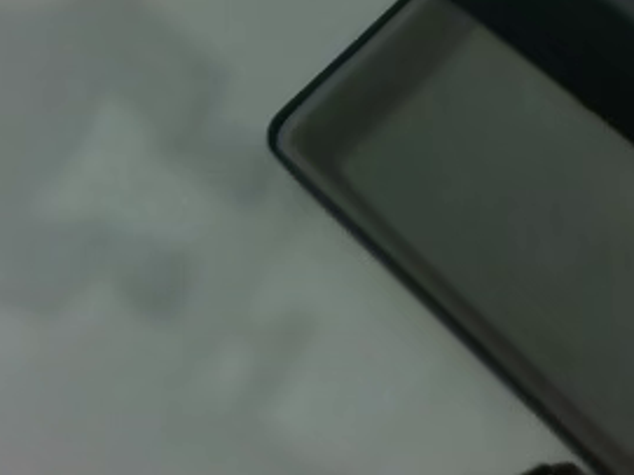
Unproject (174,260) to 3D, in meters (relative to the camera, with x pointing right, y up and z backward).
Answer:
(-0.034, -0.006, -0.343)

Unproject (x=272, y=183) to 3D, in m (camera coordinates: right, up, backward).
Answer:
(-0.011, 0.013, -0.344)

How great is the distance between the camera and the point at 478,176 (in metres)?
0.324

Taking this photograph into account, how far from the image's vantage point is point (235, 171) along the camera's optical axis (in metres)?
0.349

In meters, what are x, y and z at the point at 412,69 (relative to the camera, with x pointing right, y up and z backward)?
(0.023, 0.041, -0.340)

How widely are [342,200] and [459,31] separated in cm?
5.0

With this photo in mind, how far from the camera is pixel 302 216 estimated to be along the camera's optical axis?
0.336m

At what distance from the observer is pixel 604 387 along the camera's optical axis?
29.6 centimetres

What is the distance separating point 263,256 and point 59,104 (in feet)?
0.258

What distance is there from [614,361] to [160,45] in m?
0.152

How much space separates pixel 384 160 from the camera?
33.4 cm

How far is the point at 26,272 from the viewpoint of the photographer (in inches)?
13.91

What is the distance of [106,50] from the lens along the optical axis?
0.382m

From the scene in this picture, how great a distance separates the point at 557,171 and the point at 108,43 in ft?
0.437

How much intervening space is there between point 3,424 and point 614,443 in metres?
0.143

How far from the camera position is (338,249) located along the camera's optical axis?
330 millimetres

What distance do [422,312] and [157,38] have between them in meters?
0.114

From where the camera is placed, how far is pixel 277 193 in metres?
0.342
